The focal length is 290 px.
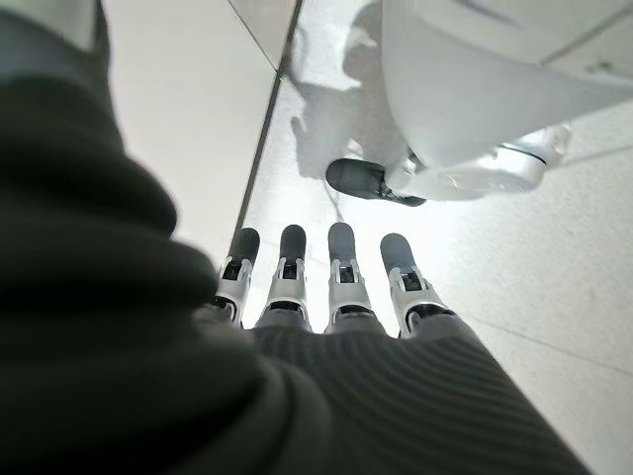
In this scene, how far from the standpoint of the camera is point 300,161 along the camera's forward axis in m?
0.558

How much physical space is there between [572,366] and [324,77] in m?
0.629

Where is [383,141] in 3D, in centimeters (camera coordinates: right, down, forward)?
(16.2, -17.2, 51.1)

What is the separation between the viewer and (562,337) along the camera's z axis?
45.6 centimetres

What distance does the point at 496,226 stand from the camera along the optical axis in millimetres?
474

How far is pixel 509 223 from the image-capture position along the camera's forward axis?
0.468m

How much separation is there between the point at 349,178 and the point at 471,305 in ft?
0.980

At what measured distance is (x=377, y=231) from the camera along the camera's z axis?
1.749ft

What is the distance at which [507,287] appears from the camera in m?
0.477

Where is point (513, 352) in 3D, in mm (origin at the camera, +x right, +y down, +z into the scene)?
(369, 188, 481)

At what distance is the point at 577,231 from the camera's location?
43.9 centimetres

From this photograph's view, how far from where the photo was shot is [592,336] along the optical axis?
1.451ft

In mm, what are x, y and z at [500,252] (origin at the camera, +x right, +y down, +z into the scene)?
(342, 22, 476)

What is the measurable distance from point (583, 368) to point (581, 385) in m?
0.028

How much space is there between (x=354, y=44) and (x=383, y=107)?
0.120m

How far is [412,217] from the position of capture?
51.2 cm

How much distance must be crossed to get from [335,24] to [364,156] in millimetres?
233

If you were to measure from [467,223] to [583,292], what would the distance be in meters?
0.196
